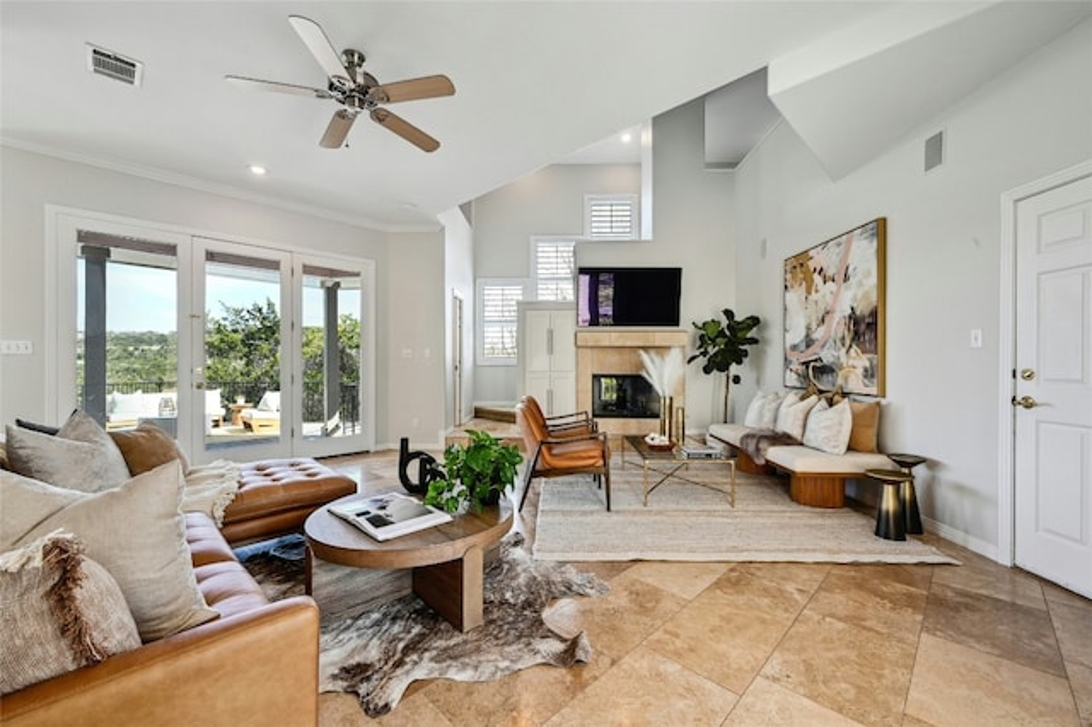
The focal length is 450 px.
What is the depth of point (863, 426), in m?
3.377
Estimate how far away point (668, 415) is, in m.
3.977
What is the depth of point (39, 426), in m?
1.958
